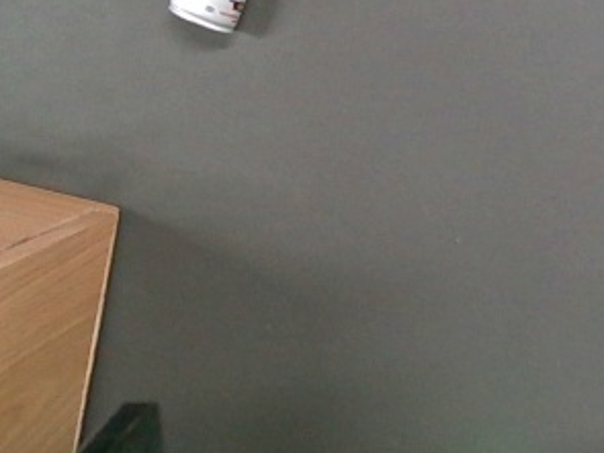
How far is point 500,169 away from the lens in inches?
25.00

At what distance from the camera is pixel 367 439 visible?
0.709 m

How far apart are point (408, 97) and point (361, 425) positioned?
0.945 feet

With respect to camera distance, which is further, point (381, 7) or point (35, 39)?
point (35, 39)

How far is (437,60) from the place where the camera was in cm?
62.5

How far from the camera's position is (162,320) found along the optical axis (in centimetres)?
71.9

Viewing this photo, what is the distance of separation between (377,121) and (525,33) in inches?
5.51

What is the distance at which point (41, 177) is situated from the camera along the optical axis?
71.0 centimetres

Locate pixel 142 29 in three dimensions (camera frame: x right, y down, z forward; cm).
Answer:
(-12.9, -16.3, 66.5)

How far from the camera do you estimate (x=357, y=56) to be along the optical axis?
637 millimetres

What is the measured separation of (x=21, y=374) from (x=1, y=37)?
27.8 cm

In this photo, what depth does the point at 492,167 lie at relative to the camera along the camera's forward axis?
0.636 meters

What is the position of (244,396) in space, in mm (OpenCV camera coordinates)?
(-46, 146, 721)

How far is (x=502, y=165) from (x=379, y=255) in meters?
0.128

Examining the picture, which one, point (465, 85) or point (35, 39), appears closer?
point (465, 85)

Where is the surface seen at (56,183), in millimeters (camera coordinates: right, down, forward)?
(-204, -38, 709)

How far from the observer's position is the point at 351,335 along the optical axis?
69.0 cm

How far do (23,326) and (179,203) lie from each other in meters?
0.162

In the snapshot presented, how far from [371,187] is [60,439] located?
334 mm

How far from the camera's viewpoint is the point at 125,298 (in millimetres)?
721
